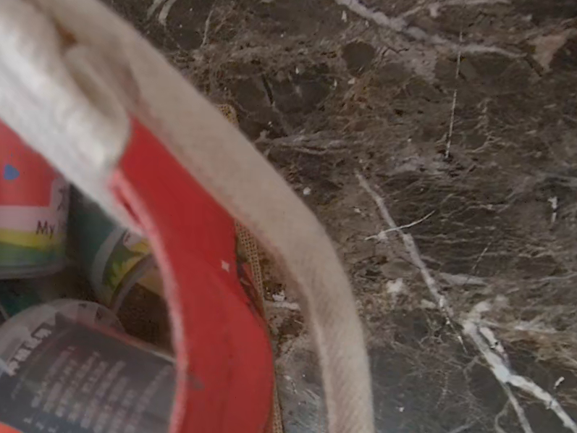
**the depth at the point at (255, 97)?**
It's 29.9 centimeters away.

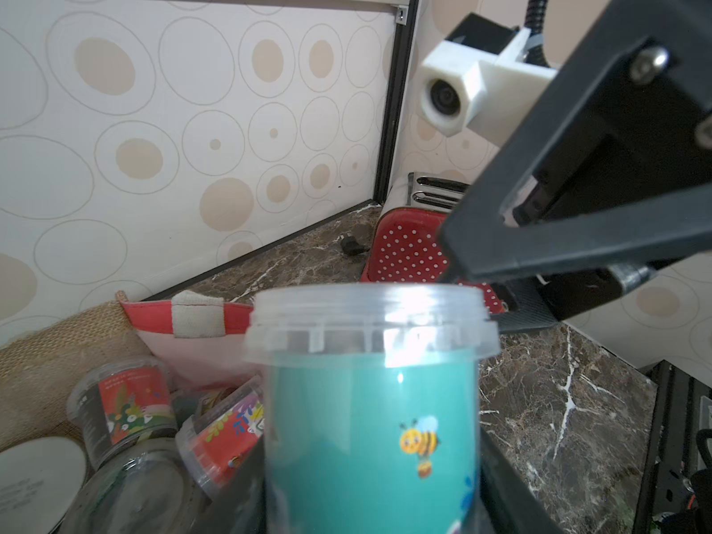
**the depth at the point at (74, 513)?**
It's 20.4 centimeters away.

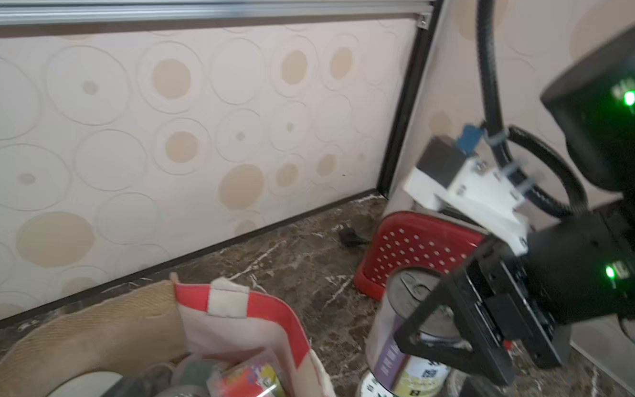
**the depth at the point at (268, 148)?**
It's 67.8 centimeters away.

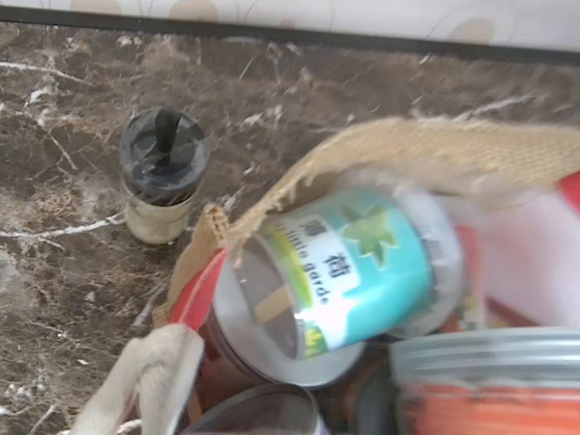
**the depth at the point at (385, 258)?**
It's 17.2 centimeters away.

